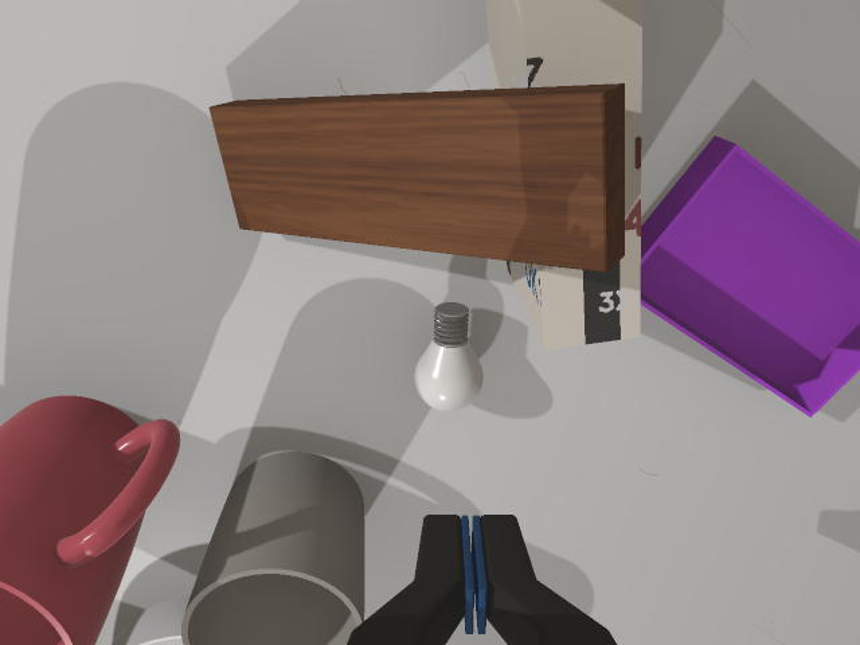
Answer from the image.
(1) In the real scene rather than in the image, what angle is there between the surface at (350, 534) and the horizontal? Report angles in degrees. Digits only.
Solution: 88
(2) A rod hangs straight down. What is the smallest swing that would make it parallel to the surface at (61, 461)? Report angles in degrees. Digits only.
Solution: 4
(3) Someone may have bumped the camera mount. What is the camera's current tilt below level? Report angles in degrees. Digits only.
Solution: 65
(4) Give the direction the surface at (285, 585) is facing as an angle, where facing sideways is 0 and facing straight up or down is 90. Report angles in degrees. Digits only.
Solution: 3
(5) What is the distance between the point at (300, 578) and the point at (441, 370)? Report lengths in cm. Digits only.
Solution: 13.3
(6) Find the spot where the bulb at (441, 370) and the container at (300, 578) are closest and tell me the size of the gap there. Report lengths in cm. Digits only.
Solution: 5.7
